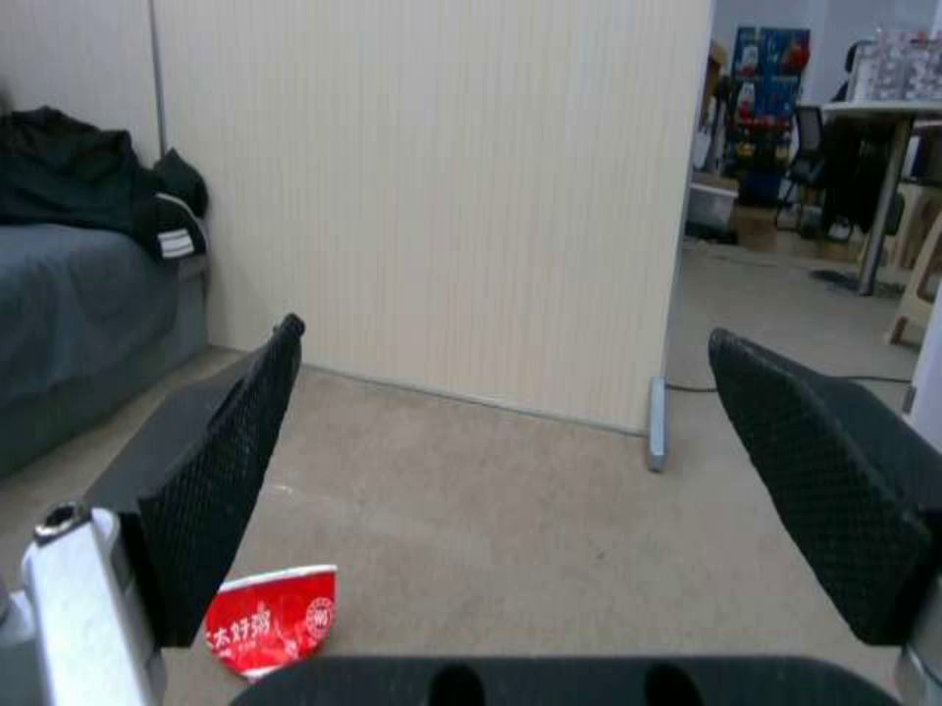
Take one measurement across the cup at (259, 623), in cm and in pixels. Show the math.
True size ≈ 14.8 cm
Edges: (205, 635), (335, 607)
Size in the image = √((335 − 205)² + (635 − 607)²) = 133 px
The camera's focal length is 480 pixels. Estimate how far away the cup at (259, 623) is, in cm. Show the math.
Distance = focal length × true size / size in the image = 480 × 14.8 / 133 = 53.4 cm
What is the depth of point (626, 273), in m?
1.041
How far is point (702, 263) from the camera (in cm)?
273.7
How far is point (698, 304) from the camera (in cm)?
200.1
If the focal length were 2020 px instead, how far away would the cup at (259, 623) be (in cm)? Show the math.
Distance = focal length × true size / size in the image = 2020 × 14.8 / 133 = 224.8 cm
